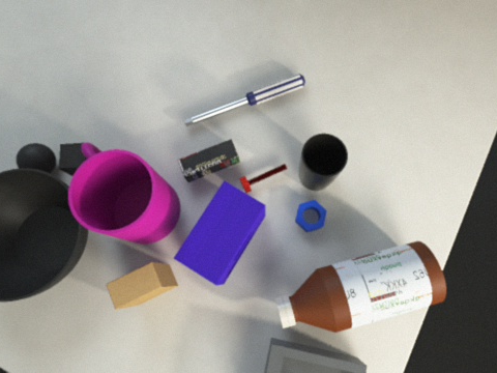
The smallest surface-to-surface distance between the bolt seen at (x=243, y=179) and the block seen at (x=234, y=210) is 0.4 inches.
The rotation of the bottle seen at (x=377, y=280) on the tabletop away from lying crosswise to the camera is 14°.
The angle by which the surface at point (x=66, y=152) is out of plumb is 90°.
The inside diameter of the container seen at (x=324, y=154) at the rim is 1.7 inches.
